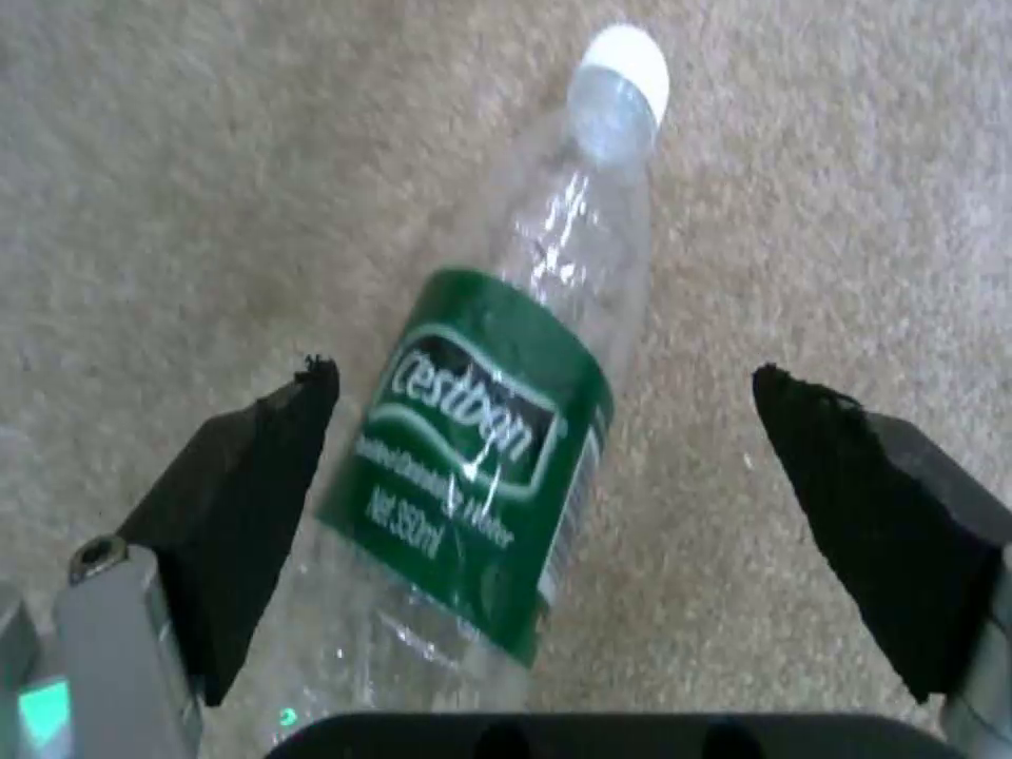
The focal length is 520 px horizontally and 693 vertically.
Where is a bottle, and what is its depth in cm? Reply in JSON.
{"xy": [423, 591], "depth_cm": 9.7}
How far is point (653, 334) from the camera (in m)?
0.180
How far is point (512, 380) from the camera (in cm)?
10.6
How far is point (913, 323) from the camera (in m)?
0.198
